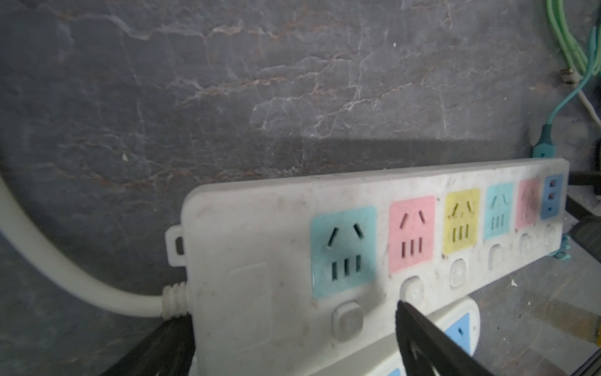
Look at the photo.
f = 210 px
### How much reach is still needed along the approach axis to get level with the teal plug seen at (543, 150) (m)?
0.141 meters

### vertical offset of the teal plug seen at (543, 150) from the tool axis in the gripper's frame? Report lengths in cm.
2.7 centimeters up

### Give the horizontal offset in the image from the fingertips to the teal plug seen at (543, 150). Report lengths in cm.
24.9 centimeters right

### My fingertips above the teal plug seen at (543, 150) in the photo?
nope

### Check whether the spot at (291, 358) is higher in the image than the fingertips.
nope

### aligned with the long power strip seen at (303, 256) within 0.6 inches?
nope

